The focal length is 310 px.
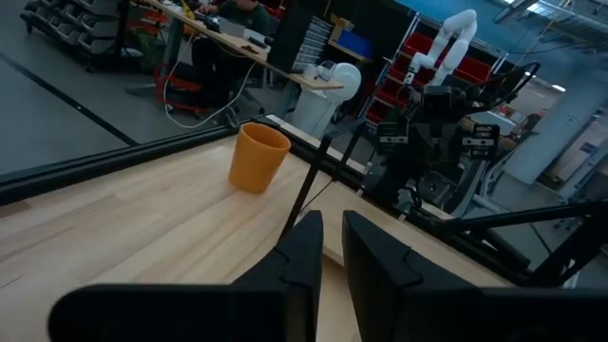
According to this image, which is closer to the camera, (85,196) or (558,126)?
(85,196)

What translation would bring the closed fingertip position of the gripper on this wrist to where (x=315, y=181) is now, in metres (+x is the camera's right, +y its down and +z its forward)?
(0.012, -0.001, 0.572)

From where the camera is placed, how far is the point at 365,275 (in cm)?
7.9

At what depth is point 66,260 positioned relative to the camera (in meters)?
0.298

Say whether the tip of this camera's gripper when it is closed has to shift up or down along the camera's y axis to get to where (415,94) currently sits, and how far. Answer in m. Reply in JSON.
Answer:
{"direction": "up", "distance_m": 0.157}

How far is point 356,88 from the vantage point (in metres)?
2.599

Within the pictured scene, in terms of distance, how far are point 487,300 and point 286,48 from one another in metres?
2.111

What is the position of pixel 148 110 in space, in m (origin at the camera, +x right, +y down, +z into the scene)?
(-1.258, -0.505, 2.445)

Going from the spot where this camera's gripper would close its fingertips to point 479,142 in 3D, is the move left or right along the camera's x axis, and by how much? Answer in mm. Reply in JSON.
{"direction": "right", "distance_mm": 264}

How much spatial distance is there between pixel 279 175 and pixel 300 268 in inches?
22.71

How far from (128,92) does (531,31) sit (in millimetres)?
4715

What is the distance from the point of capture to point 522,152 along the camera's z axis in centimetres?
419.9

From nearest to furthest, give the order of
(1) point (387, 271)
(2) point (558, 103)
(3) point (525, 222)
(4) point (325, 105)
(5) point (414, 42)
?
(1) point (387, 271) → (3) point (525, 222) → (4) point (325, 105) → (5) point (414, 42) → (2) point (558, 103)

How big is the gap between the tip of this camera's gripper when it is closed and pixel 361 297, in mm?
31

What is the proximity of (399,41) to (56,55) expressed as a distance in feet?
11.084

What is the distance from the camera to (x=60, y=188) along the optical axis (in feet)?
1.211

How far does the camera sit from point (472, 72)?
3.627m

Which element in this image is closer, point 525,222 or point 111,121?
point 525,222

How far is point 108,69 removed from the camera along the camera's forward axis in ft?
8.796

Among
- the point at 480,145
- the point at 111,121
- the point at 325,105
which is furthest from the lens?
the point at 325,105

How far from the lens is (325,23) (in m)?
2.074

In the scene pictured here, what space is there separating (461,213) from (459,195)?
0.417 ft

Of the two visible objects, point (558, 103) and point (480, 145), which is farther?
point (558, 103)

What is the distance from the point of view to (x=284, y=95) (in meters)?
2.834

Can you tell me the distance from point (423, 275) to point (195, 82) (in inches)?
109.72

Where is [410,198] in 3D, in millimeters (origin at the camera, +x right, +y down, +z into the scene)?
(240, 55, 704)

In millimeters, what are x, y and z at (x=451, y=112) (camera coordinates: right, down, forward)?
(242, -102, 508)
